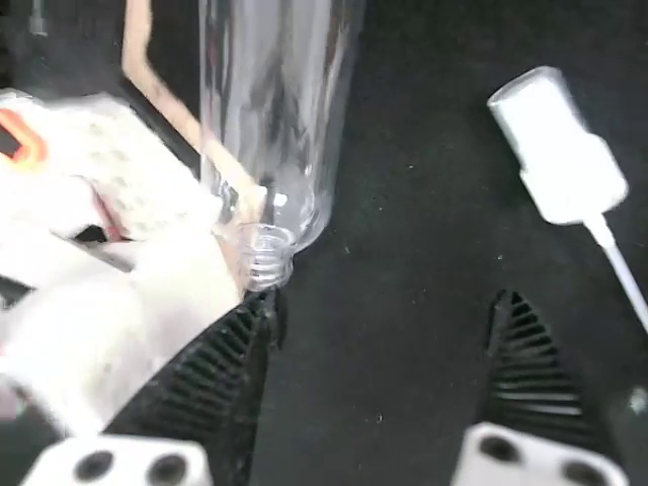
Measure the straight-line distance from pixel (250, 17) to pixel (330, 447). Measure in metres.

0.205 meters

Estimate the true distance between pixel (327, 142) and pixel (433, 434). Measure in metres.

0.154 meters

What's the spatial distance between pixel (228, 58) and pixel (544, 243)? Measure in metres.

0.127 meters

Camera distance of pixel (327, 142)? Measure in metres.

0.159 meters

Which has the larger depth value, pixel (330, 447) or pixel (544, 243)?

pixel (330, 447)

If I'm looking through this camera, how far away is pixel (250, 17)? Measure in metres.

0.141 meters

